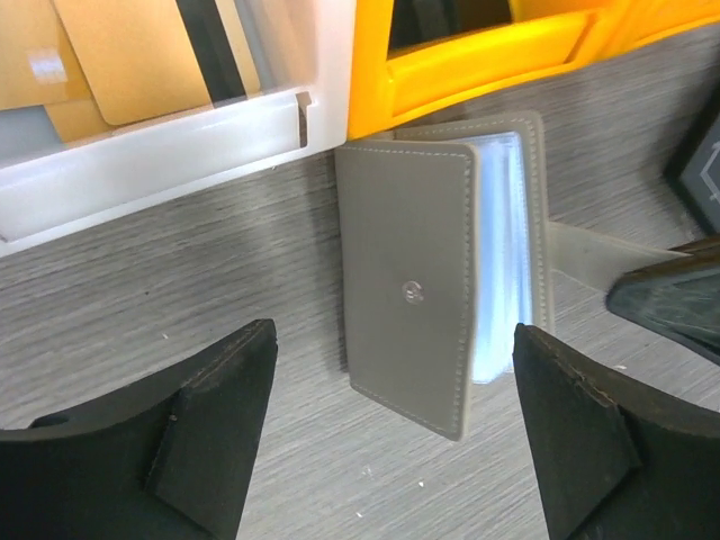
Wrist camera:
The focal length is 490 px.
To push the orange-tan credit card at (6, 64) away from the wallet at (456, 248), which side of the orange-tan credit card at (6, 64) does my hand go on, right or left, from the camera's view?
right

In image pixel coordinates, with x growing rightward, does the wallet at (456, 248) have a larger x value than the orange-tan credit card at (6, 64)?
yes

